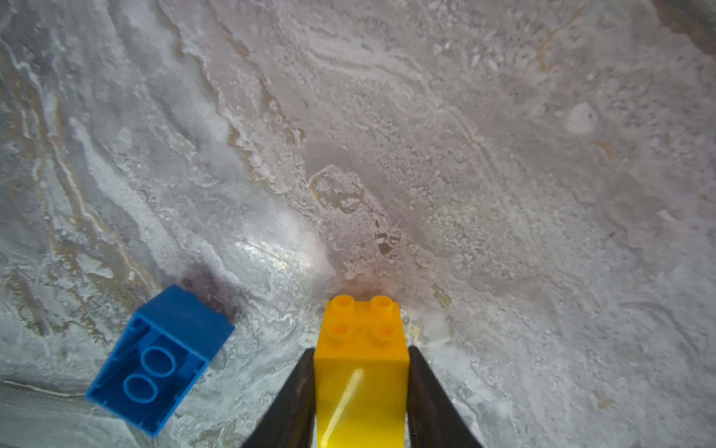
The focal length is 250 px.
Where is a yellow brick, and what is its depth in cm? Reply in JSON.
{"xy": [361, 360], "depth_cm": 8.1}
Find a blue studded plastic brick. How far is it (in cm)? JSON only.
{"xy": [175, 335], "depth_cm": 9.3}
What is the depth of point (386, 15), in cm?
8.6
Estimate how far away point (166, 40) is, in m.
0.09
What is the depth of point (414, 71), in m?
0.09
